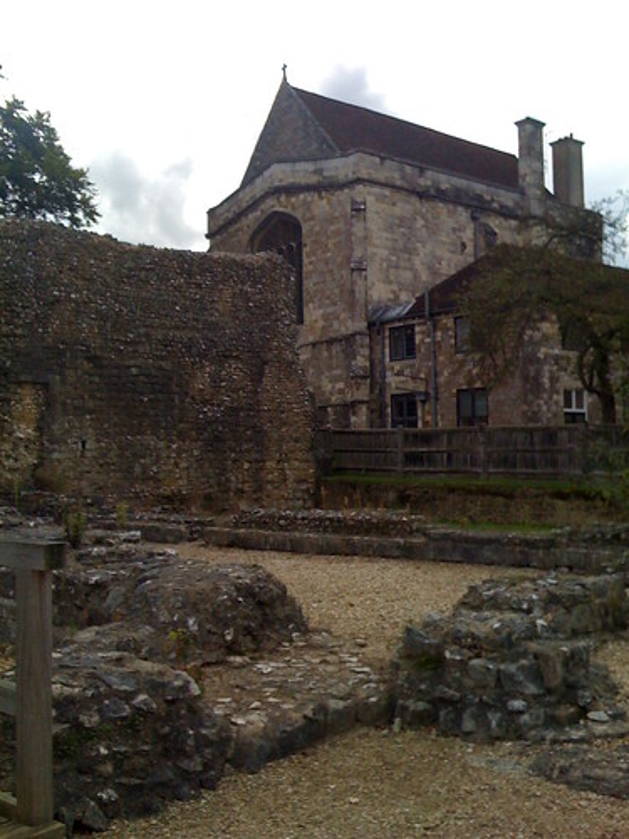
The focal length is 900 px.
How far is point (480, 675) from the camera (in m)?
5.531
